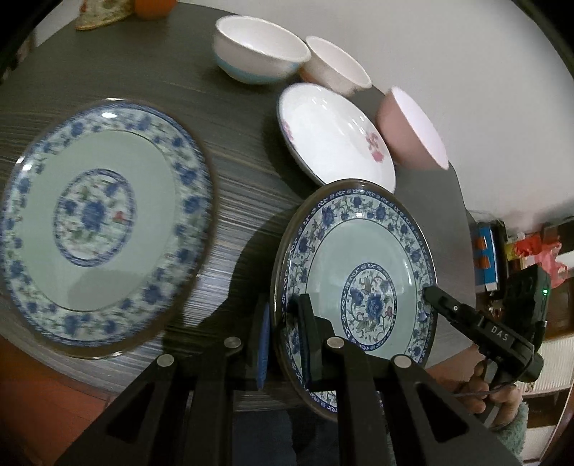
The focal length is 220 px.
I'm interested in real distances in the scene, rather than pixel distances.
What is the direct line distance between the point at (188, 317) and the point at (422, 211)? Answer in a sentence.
The point at (422, 211) lies at a distance from the point at (188, 317) of about 35.3 centimetres.

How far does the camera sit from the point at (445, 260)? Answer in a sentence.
The point at (445, 260) lies at roughly 32.9 centimetres from the camera.

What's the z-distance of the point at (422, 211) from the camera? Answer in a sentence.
Measured from the camera, the point at (422, 211) is 31.0 centimetres away.

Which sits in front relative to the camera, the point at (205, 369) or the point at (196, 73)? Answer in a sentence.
Comparing the point at (205, 369) with the point at (196, 73), the nearer to the camera is the point at (205, 369).

